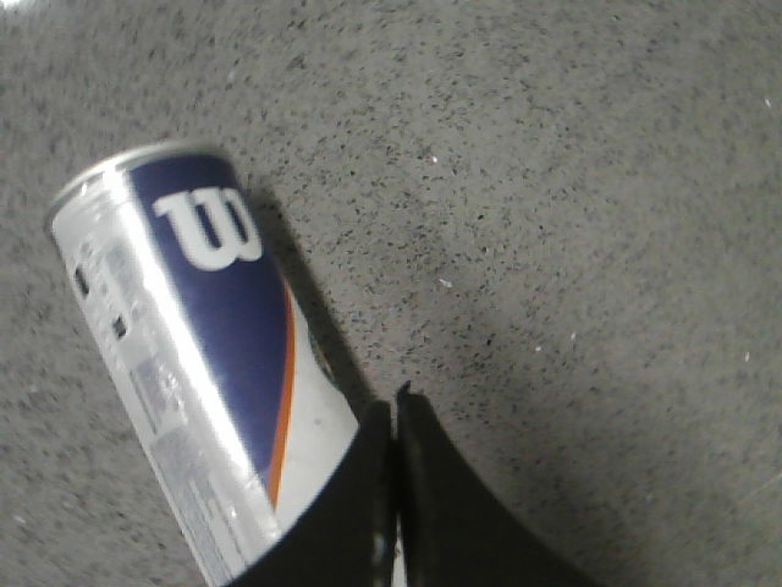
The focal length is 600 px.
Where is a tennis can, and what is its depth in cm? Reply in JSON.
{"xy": [197, 355], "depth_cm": 18.9}
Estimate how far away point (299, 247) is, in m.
0.283
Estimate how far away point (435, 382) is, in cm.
27.6
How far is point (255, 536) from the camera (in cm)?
18.5
